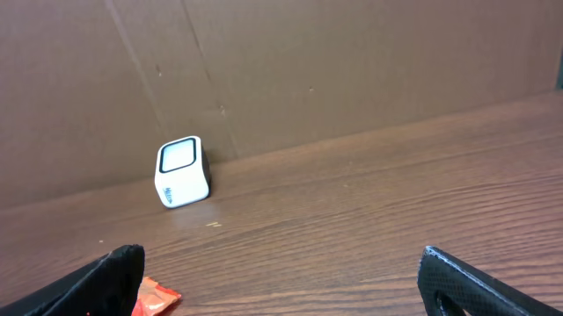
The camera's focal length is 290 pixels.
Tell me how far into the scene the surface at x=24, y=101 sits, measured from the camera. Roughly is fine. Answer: 64 centimetres
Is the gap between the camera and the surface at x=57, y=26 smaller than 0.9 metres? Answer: yes
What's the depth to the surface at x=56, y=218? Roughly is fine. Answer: 63 centimetres
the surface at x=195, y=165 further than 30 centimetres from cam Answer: yes
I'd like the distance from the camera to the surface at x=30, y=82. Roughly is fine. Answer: 61 centimetres
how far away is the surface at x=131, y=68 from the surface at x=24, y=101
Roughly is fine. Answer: 28 centimetres
